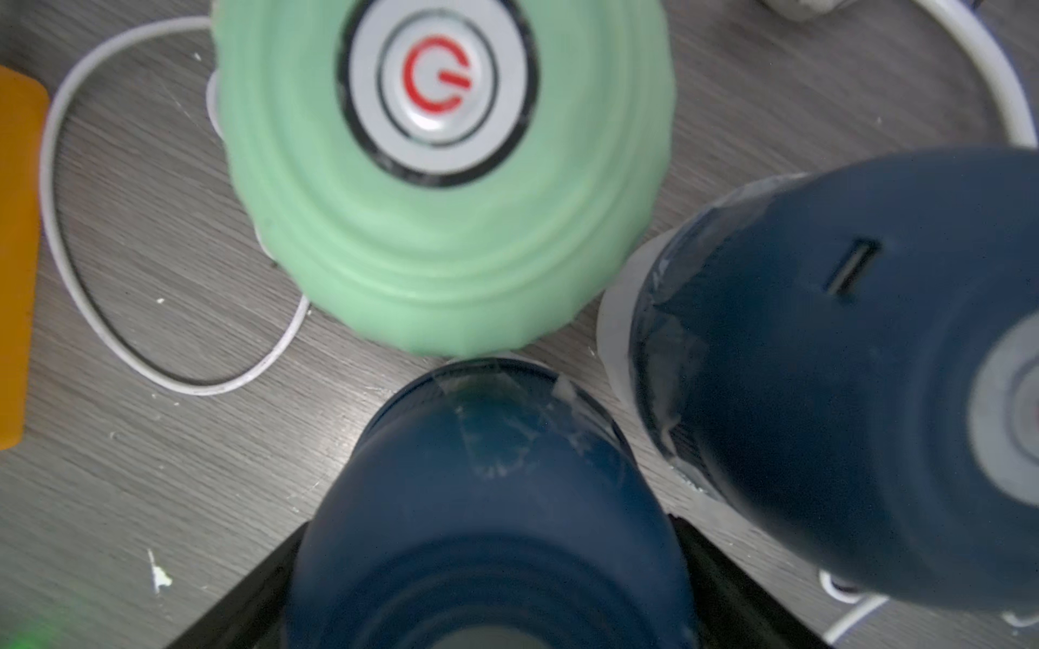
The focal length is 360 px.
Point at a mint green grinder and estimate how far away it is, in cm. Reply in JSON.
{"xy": [443, 196], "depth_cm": 5.2}
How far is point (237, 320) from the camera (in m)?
0.167
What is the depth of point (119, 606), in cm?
17.9
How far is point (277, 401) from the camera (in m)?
0.170
